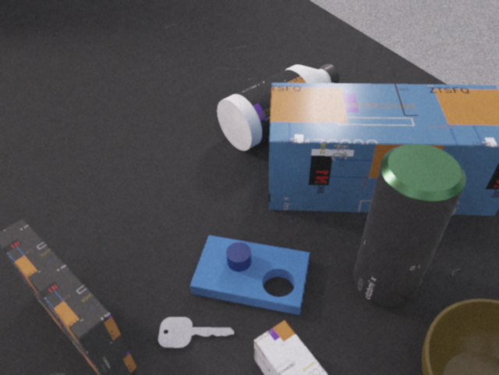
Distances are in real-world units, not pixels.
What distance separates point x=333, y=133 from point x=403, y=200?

about 123mm

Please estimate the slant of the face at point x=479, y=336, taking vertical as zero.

about 42°

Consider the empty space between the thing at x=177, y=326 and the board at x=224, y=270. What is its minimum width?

about 24mm

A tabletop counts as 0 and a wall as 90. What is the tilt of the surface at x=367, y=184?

about 90°

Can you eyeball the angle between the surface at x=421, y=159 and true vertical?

about 90°

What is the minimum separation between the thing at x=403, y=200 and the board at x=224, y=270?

about 39mm

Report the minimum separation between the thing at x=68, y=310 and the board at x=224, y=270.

about 70mm

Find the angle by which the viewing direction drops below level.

about 45°

